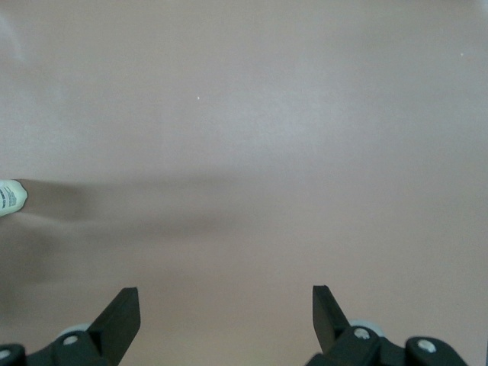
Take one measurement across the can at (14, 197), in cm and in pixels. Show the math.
Real size: about 6.6 cm
Edges: (14, 180), (14, 212)
Apparent size = 212 - 180 = 32 px
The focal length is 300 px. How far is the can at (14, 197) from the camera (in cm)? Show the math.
Distance = focal length * real size / apparent size = 300 * 6.6 / 32 = 61.9 cm
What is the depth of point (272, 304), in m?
0.690
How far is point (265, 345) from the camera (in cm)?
70.2
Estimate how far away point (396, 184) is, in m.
0.667
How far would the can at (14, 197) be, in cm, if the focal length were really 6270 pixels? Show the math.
Distance = focal length * real size / apparent size = 6270 * 6.6 / 32 = 1293.2 cm
